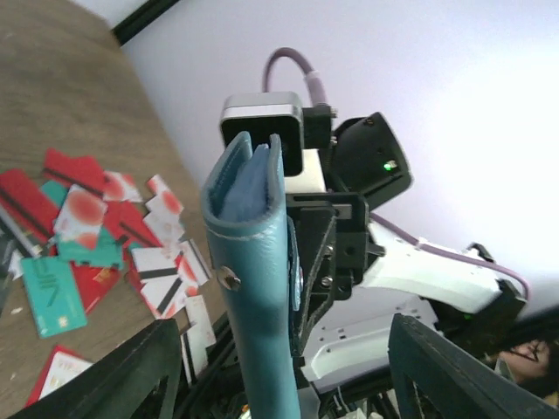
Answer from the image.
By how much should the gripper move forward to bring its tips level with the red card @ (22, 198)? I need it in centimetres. 28.8
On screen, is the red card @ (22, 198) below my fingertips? no
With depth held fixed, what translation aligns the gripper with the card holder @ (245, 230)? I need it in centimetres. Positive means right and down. [-0.9, -3.6]
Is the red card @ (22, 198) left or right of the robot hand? left
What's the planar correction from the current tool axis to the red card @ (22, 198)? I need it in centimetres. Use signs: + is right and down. [-30.1, 7.8]
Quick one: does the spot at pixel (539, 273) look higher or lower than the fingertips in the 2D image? higher
